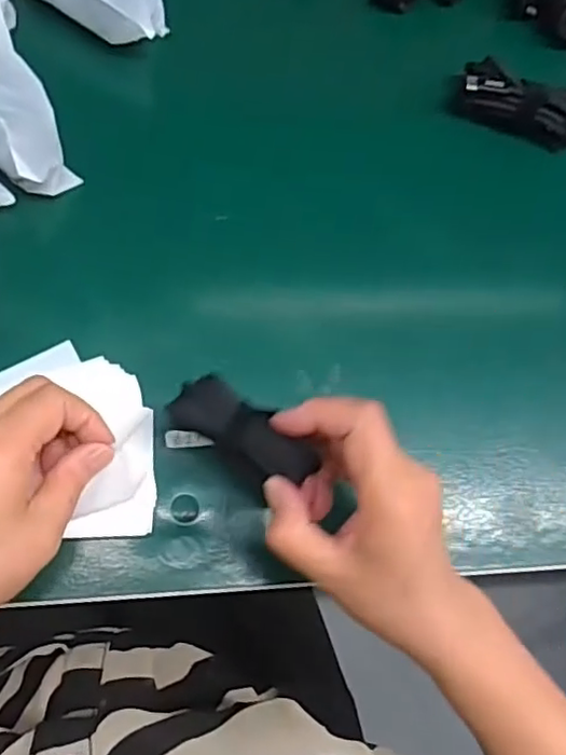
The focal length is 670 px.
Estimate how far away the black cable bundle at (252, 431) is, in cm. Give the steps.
Edge pixels: (181, 386), (314, 474)
Real size ≈ 7.6 cm
Apparent size = √((314 - 181)² + (474 - 386)²) = 159 px
Distance from the camera = focal length × real size / apparent size = 670 × 7.6 / 159 = 32.0 cm
